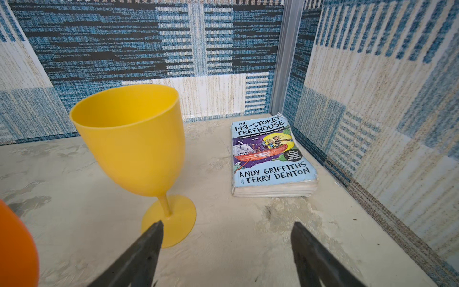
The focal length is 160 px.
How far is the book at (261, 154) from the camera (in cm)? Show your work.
Physical size: about 12.3 cm
Endpoints: (233, 155), (302, 154)
Apparent size = sqrt((302 - 233)^2 + (155 - 154)^2) = 69 px
Distance = focal length * physical size / apparent size = 160 * 12.3 / 69 = 28.5 cm
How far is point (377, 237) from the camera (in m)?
0.21
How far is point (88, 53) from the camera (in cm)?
35.4
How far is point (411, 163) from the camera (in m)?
0.22
